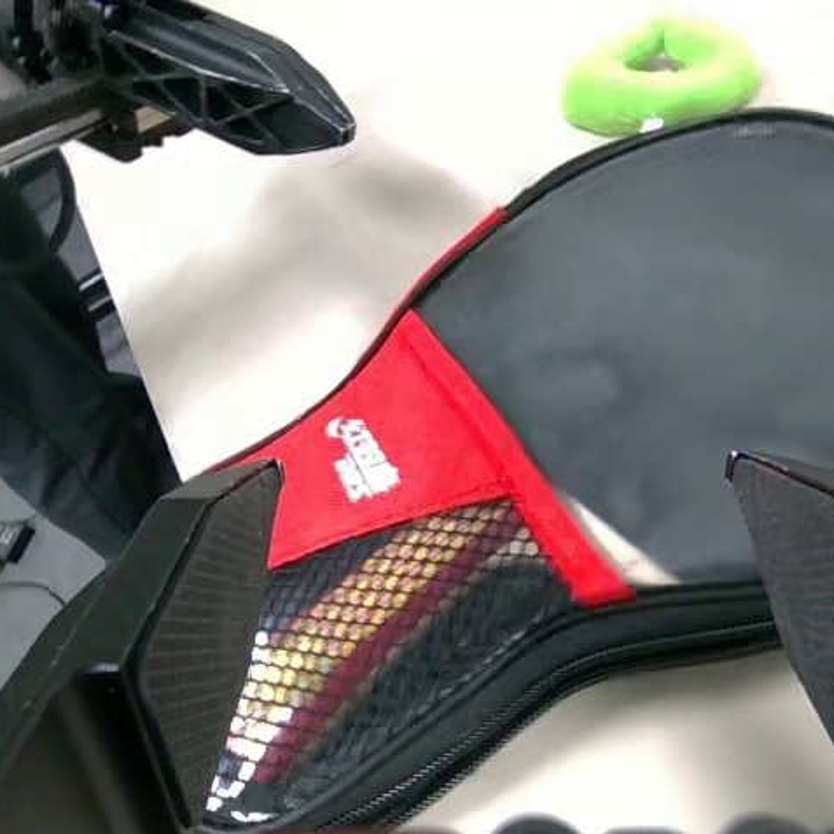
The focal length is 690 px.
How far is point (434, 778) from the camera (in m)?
0.15
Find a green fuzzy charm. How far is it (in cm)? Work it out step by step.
Pixel: (612, 95)
Endpoints: (563, 96), (750, 52)
Apparent size = √((750 - 563)² + (96 - 52)²) = 192 px
Real size ≈ 7.3 cm
Distance from the camera = focal length · real size / apparent size = 690 · 7.3 / 192 = 26.2 cm
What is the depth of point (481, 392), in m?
0.20
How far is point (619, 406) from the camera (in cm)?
19.1
